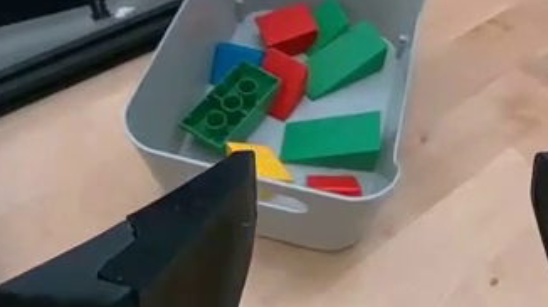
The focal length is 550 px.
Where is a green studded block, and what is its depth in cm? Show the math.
Position in the image: (226, 118)
Edges: (201, 142), (268, 74)
Size in pixels = sqrt((268 - 201)^2 + (142 - 74)^2) = 95 px
Physical size ≈ 6.3 cm
Depth = focal length * physical size / size in pixels = 550 * 6.3 / 95 = 36.5 cm
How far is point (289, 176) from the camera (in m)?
0.336
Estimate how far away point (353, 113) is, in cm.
37.5
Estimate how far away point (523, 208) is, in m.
0.347
